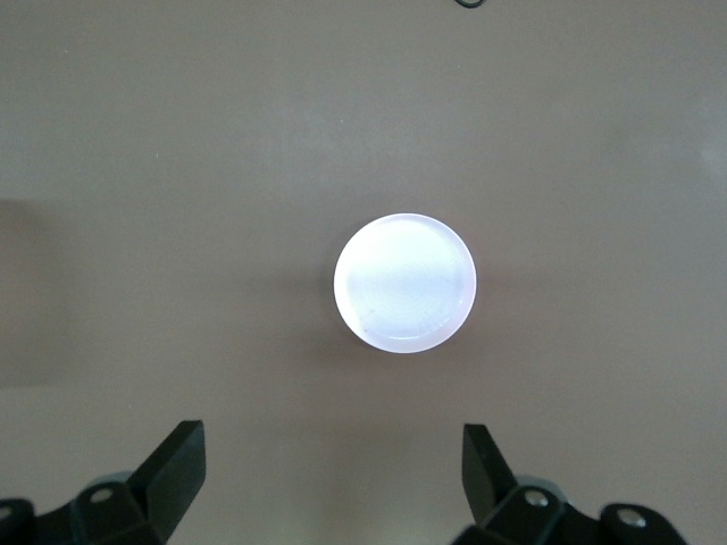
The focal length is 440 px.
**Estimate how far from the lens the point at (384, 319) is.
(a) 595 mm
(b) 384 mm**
(a)

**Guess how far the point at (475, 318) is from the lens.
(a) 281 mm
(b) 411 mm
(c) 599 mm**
(c)

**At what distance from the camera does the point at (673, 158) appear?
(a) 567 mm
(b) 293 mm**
(a)

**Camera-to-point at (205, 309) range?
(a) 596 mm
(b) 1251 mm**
(a)

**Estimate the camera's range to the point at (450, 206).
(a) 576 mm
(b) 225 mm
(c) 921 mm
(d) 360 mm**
(a)

